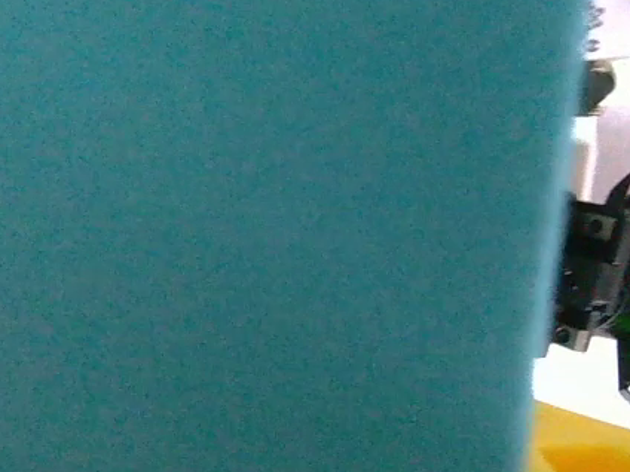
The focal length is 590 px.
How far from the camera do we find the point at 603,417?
0.683 metres

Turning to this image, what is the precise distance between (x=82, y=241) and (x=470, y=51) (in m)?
0.035

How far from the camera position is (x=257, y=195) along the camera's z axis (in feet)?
0.157

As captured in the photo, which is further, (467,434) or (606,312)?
(606,312)

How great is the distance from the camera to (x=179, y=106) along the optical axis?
0.151ft

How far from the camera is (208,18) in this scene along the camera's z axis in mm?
44

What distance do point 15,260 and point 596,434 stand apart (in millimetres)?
69

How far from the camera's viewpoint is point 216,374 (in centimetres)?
5.1

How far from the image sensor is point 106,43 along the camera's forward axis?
1.75 inches

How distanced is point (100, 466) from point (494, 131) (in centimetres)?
4.4

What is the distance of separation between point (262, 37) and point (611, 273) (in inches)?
8.75

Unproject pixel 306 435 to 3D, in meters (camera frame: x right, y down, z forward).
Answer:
(-0.001, 0.017, 0.053)

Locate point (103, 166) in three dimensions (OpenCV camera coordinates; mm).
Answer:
(-17, -6, 47)

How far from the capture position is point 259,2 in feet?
0.145

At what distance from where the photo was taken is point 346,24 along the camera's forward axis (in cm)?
4.5

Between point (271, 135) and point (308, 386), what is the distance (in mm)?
22

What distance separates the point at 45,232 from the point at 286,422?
0.085 ft

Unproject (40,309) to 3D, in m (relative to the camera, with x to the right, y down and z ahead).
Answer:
(-0.023, 0.006, 0.049)

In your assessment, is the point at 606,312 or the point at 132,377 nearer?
the point at 132,377

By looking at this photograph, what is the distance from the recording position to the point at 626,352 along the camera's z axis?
307 millimetres

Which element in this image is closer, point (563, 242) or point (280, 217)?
point (280, 217)
